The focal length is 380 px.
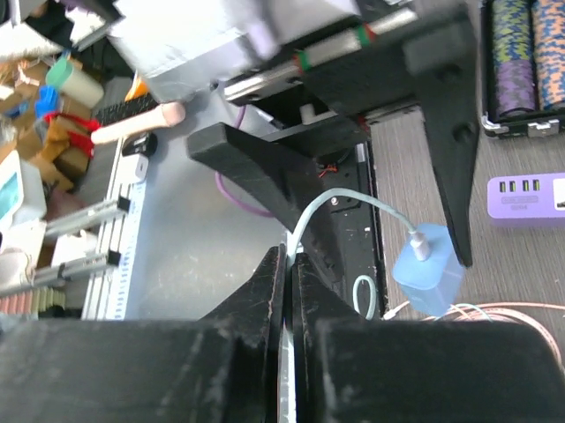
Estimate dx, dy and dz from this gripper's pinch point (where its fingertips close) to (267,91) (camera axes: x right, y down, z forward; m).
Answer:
(-0.009, -0.068, 0.010)

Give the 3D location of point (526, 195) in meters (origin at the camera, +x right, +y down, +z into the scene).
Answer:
(0.256, -0.017, 0.387)

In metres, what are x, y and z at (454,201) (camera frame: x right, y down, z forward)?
(0.077, -0.004, 0.168)

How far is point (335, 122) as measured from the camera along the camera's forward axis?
18.8cm

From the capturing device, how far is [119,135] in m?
0.860

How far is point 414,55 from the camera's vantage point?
126 millimetres

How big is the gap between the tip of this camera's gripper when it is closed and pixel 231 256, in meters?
0.472

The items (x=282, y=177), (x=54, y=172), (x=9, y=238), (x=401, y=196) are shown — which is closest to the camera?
(x=282, y=177)

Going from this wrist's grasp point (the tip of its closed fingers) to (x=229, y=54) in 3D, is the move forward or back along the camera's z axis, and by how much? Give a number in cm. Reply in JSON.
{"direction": "back", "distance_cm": 4.5}

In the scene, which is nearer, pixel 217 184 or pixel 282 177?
pixel 282 177

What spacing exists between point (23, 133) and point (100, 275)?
99.31 inches

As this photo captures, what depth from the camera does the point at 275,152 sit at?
7.36 inches

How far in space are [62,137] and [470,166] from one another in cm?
287.7

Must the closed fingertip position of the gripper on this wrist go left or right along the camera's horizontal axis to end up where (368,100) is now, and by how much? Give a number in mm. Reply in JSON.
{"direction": "right", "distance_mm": 35}

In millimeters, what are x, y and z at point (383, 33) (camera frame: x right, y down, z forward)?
(35, -61, 130)

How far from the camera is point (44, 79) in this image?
304.6 cm

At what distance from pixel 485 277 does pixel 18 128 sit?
11.475 ft

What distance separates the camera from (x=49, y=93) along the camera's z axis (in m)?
2.803

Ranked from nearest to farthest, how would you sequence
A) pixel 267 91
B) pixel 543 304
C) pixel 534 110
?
1. pixel 267 91
2. pixel 543 304
3. pixel 534 110

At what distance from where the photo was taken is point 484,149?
1.503 ft

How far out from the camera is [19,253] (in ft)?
2.791

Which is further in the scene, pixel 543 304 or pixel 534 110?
pixel 534 110

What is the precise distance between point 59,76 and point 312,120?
3.271m

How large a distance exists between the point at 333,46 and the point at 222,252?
0.515 metres

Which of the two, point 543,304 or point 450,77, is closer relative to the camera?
point 450,77

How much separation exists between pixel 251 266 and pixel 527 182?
378 mm

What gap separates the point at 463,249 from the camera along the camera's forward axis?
18.4 centimetres
